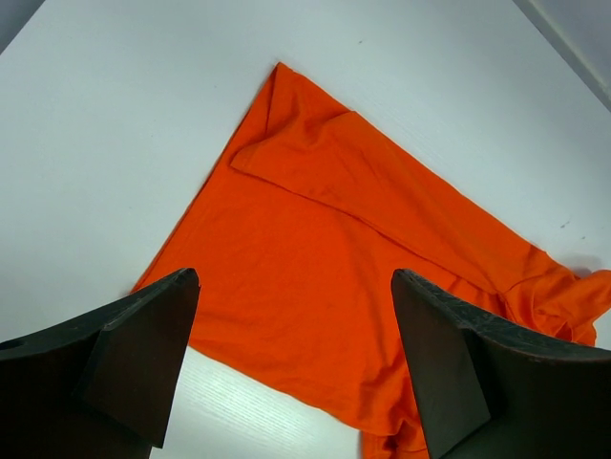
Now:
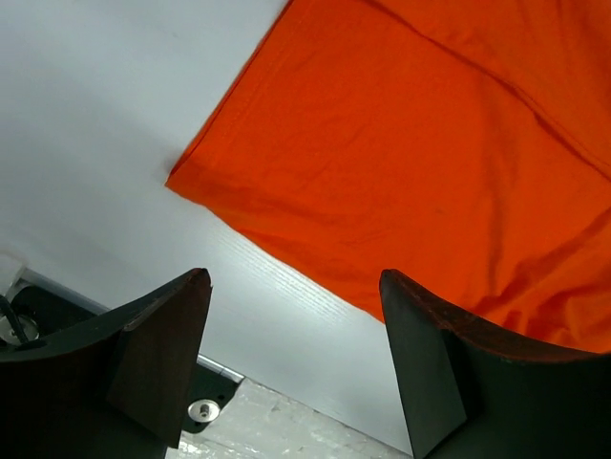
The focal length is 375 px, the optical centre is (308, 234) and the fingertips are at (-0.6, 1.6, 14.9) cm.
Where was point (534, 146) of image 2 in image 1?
[383, 252]
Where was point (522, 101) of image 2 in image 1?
[366, 225]
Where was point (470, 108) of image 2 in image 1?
[334, 233]
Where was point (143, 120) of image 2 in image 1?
[105, 264]
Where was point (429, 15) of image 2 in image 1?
[295, 181]
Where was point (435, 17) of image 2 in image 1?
[300, 182]
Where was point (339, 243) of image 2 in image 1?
[260, 339]
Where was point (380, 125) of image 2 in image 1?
[276, 251]
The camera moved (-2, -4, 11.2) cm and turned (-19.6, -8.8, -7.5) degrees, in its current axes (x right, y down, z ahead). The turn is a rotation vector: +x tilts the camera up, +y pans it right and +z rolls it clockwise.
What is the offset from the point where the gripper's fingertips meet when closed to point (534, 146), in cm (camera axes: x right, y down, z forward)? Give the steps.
In image 1: (383, 252)
Lens distortion: small
Without the rotation = (383, 252) rotated by (19.6, 8.8, 7.5) degrees = (456, 133)
Disparity in x = 456 − 534 = -78 px
Pixels from centre = 456 − 308 = 148 px
Depth = (focal length × move right − pixels from centre × move ahead) ÷ disparity = (375 × (-2) − 148 × 11.2) ÷ (-78) = (-750 − 1657.6) ÷ (-78) = -2407.6 ÷ (-78) = 30.9 cm
Right of the camera ≈ 18.9 cm
Down from the camera ≈ -7.3 cm
From the fingertips = (right, down, depth) − fingertips = (18.9, -7.3, 30.9) − (-0.6, 1.6, 14.9) = (19.5, -8.9, 16.0) cm
Between the fingers? no
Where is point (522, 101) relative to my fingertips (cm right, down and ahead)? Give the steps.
In image 1: (366, 225)
Lens distortion: small
Without the rotation = (366, 225) rotated by (19.6, 8.8, 7.5) degrees = (443, 100)
Disparity in x = 443 − 522 = -79 px
Pixels from centre = 443 − 308 = 135 px
Depth = (focal length × move right − pixels from centre × move ahead) ÷ disparity = (375 × (-2) − 135 × 11.2) ÷ (-79) = (-750 − 1512) ÷ (-79) = -2262 ÷ (-79) = 28.6 cm
Right of the camera ≈ 16.6 cm
Down from the camera ≈ -10.3 cm
From the fingertips = (right, down, depth) − fingertips = (16.6, -10.3, 28.6) − (-0.6, 1.6, 14.9) = (17.2, -11.9, 13.7) cm
Between the fingers? no
